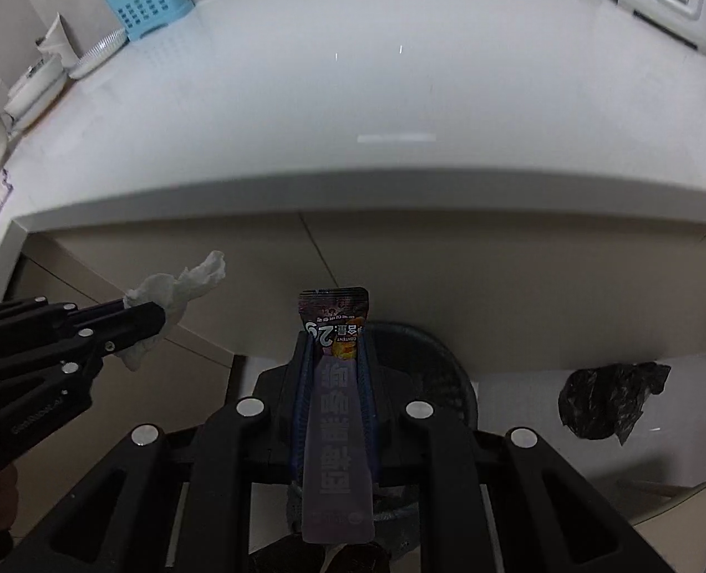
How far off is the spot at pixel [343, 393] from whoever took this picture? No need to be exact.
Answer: 11 cm
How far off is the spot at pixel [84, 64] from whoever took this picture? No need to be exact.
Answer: 47 cm
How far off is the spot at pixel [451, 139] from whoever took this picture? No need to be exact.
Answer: 17 cm
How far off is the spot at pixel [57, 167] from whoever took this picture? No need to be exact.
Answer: 29 cm
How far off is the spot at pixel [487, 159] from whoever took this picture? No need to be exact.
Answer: 16 cm
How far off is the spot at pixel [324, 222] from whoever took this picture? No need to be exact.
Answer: 26 cm
